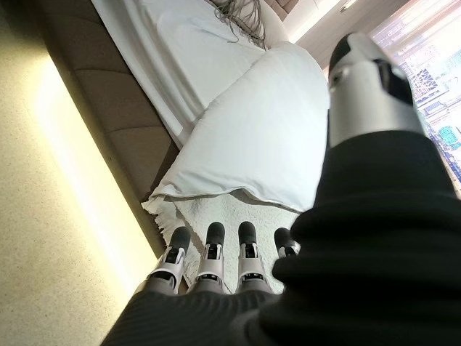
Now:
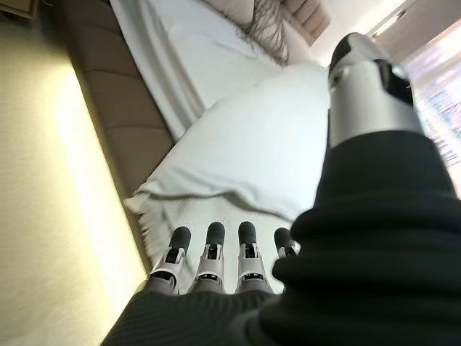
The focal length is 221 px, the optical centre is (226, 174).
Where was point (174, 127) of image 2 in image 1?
[172, 125]
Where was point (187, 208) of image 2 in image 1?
[200, 207]
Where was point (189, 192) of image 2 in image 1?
[202, 192]
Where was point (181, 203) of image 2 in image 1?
[194, 202]
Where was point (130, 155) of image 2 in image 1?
[135, 157]
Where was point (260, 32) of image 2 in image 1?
[238, 11]
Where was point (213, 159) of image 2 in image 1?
[220, 160]
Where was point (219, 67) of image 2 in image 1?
[207, 58]
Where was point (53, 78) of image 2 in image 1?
[31, 75]
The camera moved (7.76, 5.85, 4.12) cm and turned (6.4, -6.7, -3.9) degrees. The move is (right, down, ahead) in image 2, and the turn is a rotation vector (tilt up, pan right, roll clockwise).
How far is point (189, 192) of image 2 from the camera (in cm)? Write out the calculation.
Same point in image 1: (202, 192)
Lens distortion: small
Without the rotation = (202, 192) rotated by (-6.4, 6.7, 3.9) degrees = (226, 216)
Disparity in x = 226 − 189 = 37 px
Pixels from centre = 226 − 226 = 0 px
Depth = (focal length × move right − pixels from centre × move ahead) ÷ disparity = (221 × 7.76 − 0 × 4.12) ÷ 37 = (1714.96 − 0) ÷ 37 = 1714.96 ÷ 37 = 46.4 cm
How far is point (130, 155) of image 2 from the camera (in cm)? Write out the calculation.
Same point in image 1: (135, 157)
Lens distortion: small
Without the rotation = (135, 157) rotated by (-6.4, 6.7, 3.9) degrees = (165, 177)
Disparity in x = 165 − 130 = 35 px
Pixels from centre = 165 − 226 = -61 px
Depth = (focal length × move right − pixels from centre × move ahead) ÷ disparity = (221 × 7.76 − (-61) × 4.12) ÷ 35 = (1714.96 − (-251.32)) ÷ 35 = 1966.28 ÷ 35 = 56.2 cm
